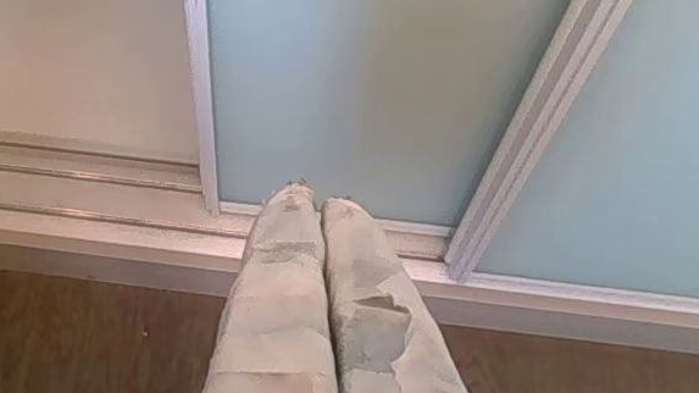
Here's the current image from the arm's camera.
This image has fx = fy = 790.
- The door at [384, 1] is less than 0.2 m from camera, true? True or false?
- False
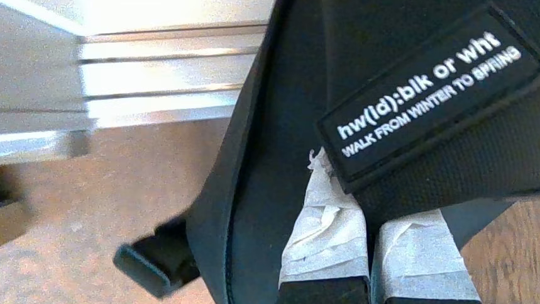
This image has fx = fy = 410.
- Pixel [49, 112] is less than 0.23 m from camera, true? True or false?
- False
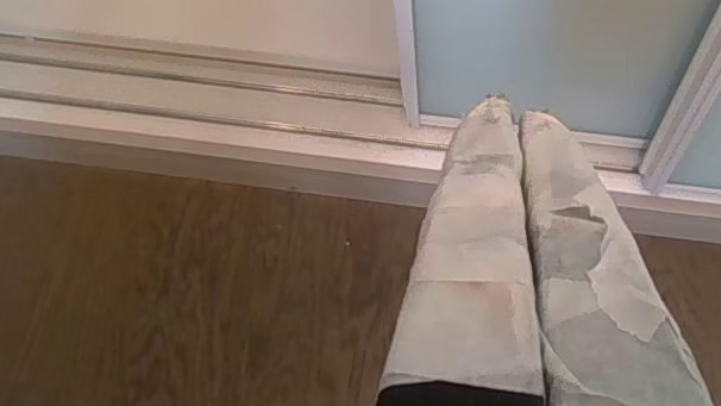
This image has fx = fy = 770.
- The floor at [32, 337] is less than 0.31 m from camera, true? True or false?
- False
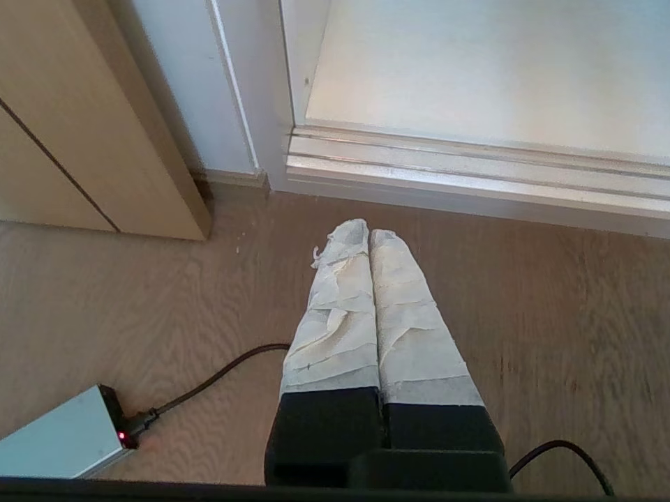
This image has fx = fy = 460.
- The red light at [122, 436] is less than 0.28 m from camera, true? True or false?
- False
